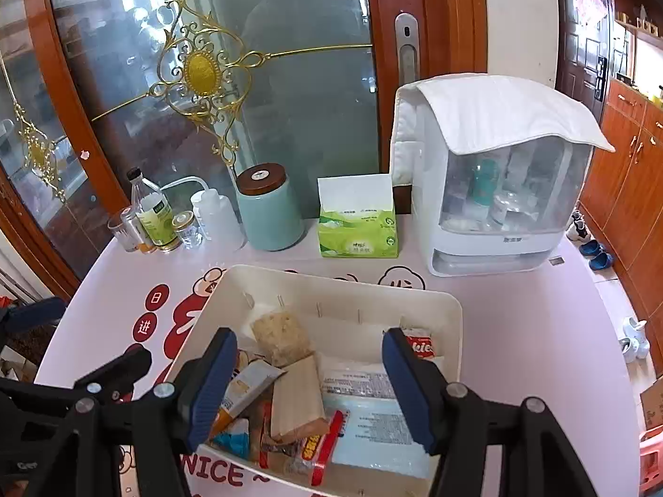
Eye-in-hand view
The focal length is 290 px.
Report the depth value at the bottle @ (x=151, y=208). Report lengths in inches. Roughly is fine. 20in
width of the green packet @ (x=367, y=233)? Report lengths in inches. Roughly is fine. 3in
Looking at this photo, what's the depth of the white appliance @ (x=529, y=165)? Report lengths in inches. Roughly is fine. 11in
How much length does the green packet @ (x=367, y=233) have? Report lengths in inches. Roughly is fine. 5in
